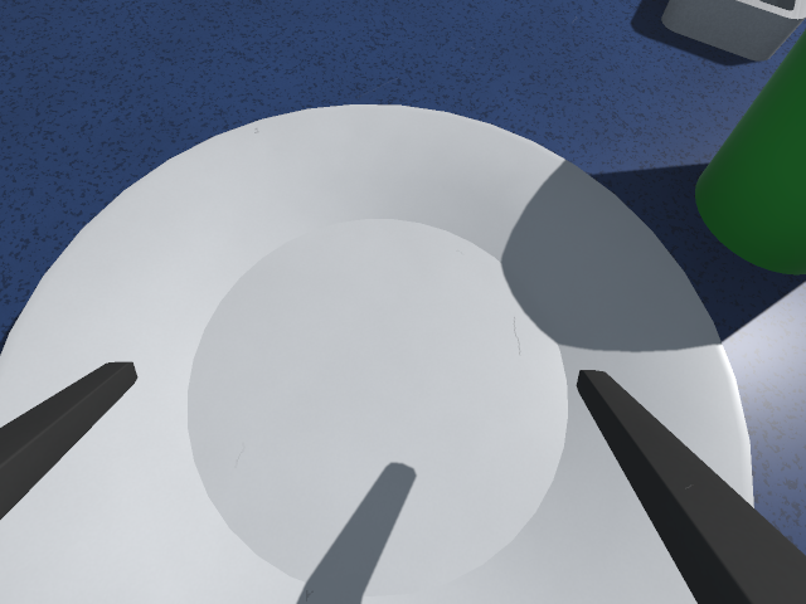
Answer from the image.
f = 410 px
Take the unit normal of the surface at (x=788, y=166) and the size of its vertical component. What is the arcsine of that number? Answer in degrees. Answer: 9
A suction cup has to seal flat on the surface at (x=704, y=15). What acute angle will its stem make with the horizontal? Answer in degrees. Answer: 0
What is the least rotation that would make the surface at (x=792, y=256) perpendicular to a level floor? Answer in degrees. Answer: 9
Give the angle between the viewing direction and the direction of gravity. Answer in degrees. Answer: 26
